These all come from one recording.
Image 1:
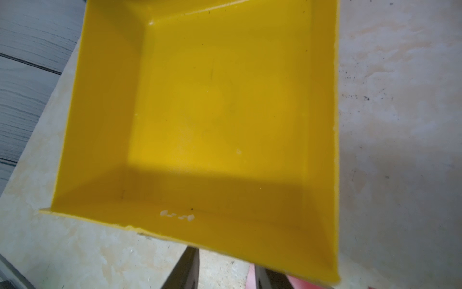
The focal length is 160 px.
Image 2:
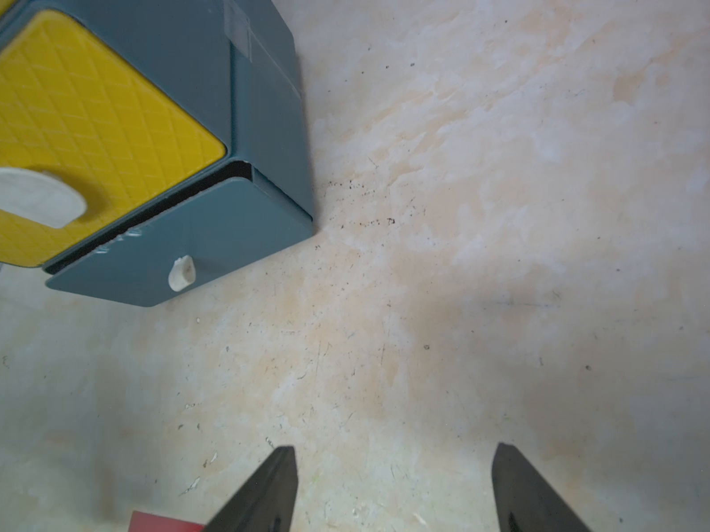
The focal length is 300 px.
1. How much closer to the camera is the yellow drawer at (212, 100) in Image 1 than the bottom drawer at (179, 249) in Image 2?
2.1 inches
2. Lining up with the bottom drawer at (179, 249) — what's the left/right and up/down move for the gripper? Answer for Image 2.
Left 6.0 inches, up 0.5 inches
